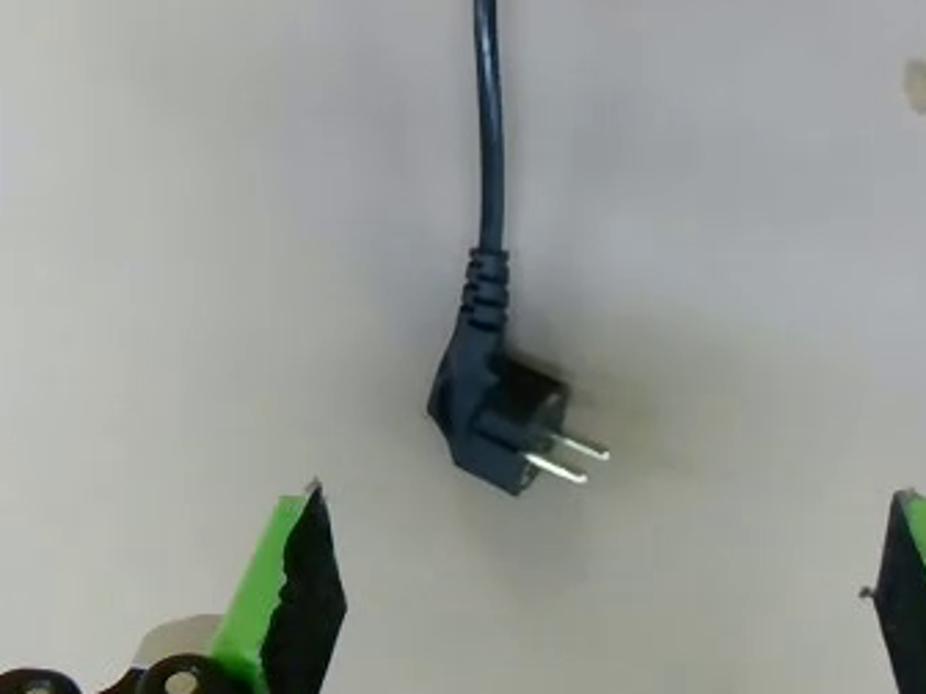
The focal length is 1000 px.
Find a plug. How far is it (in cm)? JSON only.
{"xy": [500, 403], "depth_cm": 27.1}
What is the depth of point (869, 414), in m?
0.296
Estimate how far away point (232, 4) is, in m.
0.302
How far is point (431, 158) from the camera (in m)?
0.300
